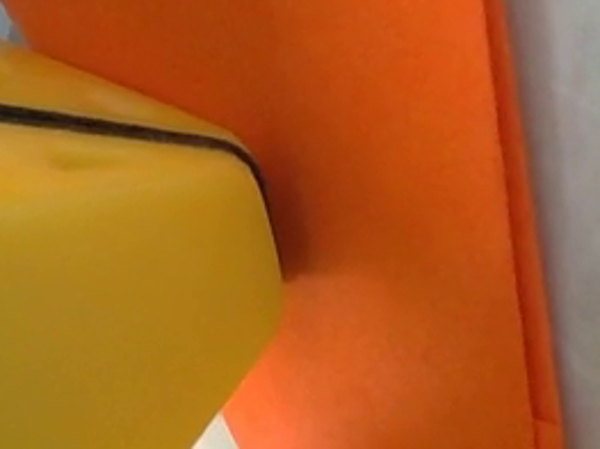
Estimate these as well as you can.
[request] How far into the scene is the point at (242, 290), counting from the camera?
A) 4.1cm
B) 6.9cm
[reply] B) 6.9cm
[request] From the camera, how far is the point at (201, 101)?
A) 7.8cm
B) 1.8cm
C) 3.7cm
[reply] A) 7.8cm
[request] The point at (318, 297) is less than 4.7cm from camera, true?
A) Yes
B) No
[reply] B) No
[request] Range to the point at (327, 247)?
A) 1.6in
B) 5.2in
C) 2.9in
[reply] C) 2.9in
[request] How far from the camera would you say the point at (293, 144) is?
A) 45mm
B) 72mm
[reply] B) 72mm
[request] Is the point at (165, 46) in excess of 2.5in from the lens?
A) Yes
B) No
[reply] A) Yes
